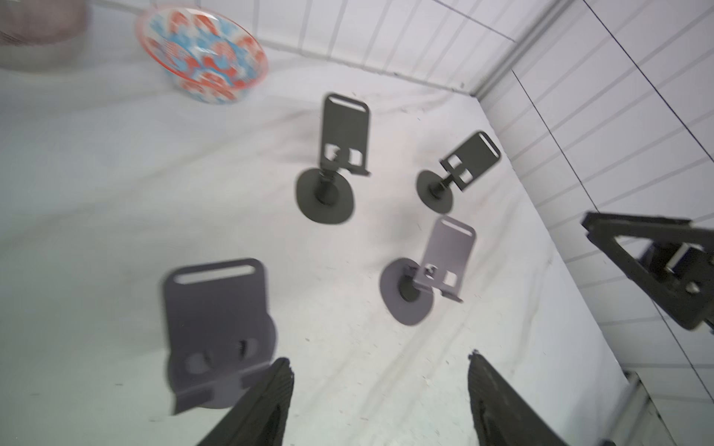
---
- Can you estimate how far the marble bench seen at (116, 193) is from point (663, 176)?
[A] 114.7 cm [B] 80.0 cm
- B
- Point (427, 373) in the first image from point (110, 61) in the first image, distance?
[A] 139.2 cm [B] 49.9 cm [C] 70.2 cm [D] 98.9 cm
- B
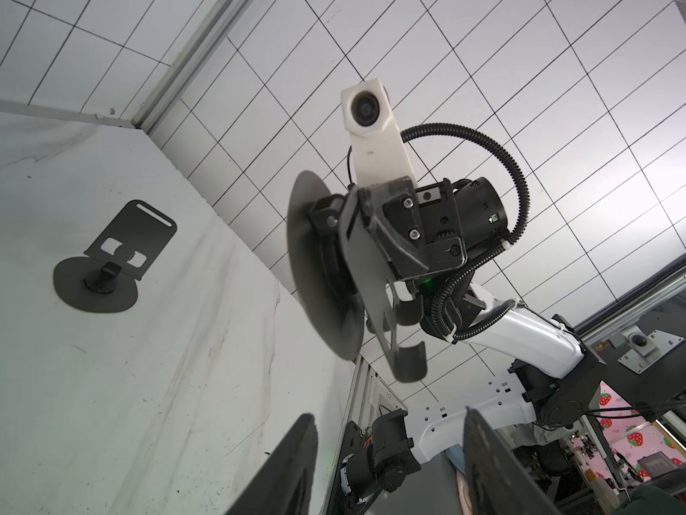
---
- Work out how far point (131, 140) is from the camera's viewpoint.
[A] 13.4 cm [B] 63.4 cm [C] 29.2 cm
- B
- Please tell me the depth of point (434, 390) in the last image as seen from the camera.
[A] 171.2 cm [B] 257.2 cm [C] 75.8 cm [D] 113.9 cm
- C
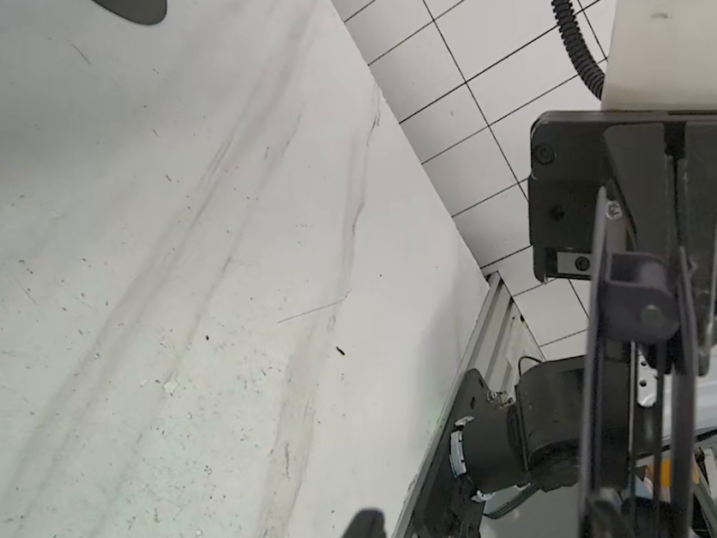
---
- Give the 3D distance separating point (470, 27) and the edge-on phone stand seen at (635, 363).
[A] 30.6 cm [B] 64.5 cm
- B
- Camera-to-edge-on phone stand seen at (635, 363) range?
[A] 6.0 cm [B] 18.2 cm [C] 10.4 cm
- C
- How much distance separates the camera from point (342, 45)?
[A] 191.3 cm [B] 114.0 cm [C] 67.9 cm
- C
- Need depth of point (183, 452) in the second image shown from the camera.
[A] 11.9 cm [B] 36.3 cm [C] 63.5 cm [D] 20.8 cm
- B
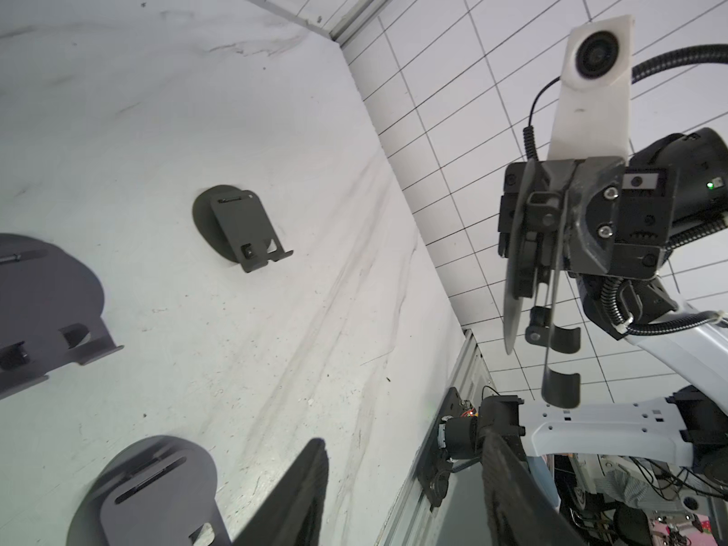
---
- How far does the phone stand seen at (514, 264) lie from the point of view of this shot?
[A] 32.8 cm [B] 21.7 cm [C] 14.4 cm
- C
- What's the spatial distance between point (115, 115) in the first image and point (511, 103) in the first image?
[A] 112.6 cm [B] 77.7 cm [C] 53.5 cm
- B
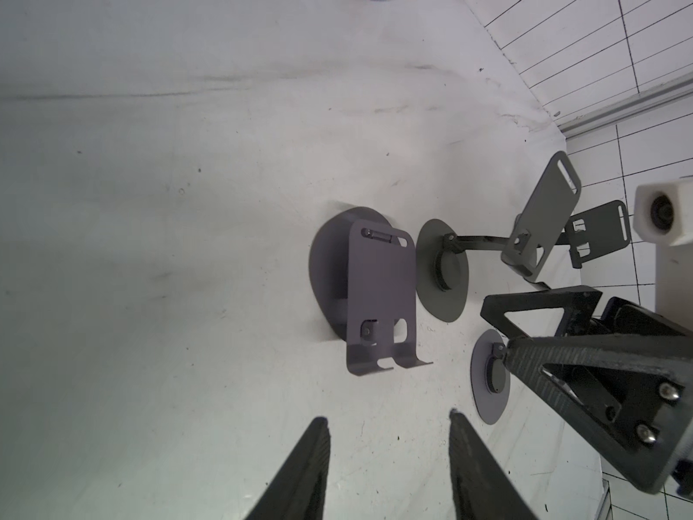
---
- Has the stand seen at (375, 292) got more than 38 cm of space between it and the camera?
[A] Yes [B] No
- B
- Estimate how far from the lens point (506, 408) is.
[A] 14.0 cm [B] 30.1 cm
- B
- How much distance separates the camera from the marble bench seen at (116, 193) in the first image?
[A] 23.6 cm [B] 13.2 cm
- A
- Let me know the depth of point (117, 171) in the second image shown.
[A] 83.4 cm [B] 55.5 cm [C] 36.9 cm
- B
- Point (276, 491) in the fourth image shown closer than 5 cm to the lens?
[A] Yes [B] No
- B
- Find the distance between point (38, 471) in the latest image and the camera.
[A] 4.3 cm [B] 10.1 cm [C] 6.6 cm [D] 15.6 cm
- B
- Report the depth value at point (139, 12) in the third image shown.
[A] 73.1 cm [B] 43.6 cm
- B
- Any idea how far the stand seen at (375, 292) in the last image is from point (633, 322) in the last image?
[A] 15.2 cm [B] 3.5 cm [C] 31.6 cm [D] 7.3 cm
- A
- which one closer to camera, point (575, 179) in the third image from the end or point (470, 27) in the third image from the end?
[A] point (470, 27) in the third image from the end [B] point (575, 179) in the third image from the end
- B
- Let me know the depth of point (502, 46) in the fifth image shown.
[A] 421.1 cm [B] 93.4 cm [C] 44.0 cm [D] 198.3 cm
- C
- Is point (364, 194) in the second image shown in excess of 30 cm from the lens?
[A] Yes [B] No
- B
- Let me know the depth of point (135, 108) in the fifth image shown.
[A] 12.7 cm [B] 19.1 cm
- A
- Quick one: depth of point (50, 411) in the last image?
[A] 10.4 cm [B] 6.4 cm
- A
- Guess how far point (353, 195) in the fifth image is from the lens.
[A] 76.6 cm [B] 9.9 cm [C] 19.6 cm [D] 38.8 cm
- C
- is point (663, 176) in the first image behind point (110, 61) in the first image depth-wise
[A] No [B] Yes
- B
